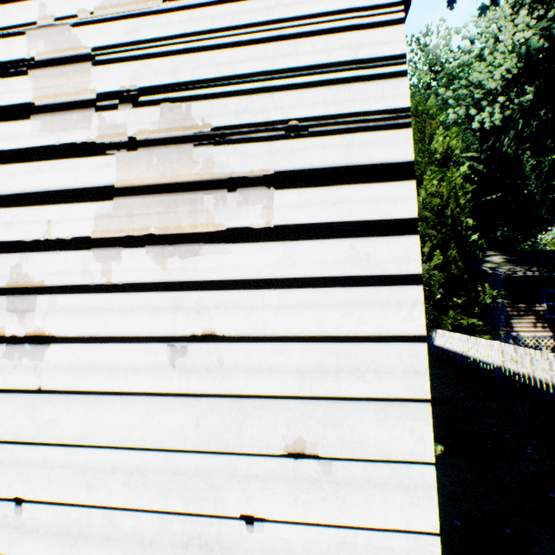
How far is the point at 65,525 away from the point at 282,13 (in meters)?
2.49

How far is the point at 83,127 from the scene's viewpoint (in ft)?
4.52

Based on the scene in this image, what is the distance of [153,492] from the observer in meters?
1.17

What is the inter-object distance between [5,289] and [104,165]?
2.53ft

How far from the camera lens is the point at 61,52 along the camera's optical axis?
1.44 metres

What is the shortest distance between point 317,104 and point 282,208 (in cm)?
49

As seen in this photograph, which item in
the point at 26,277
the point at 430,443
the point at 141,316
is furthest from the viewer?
the point at 26,277

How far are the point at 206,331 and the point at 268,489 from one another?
0.67m

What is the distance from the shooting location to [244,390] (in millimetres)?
1155

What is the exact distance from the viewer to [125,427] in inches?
47.5

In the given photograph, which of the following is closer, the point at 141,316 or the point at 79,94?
the point at 141,316

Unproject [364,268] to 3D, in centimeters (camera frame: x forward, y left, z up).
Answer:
(114, -36, 4)

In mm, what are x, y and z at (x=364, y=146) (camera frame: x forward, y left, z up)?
(1186, -372, 561)

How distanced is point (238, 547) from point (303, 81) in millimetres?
1981

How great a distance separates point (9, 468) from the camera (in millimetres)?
1259

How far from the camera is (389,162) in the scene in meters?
1.17

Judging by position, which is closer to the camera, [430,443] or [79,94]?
[430,443]

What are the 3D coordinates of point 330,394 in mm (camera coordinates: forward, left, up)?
(1109, -213, -466)

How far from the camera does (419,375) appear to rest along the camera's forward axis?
1.08m

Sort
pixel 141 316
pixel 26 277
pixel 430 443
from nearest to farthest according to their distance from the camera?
pixel 430 443 → pixel 141 316 → pixel 26 277

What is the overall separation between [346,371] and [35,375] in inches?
55.6

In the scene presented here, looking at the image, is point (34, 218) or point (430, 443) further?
point (34, 218)

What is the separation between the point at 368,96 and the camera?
47.4 inches
